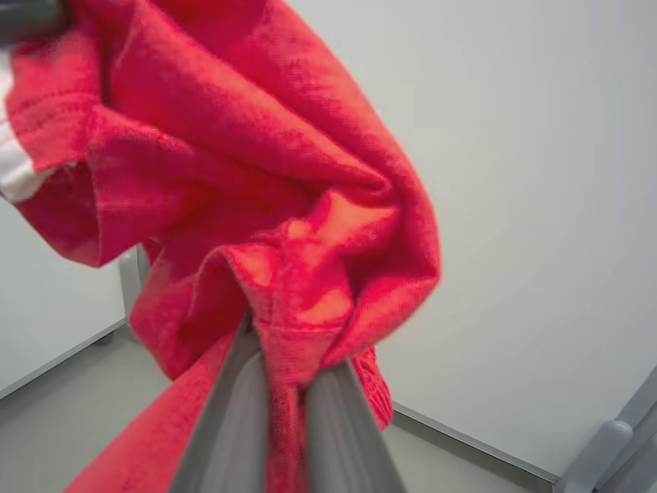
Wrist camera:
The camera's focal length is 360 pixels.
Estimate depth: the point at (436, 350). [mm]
Approximately 698 millimeters
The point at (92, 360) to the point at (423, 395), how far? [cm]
Approximately 80.3 centimeters
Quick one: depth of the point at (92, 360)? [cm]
Approximately 81.2 centimeters
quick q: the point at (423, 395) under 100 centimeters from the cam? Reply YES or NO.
YES
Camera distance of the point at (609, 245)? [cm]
Approximately 56.7 centimeters
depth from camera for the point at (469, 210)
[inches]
Approximately 24.3 inches
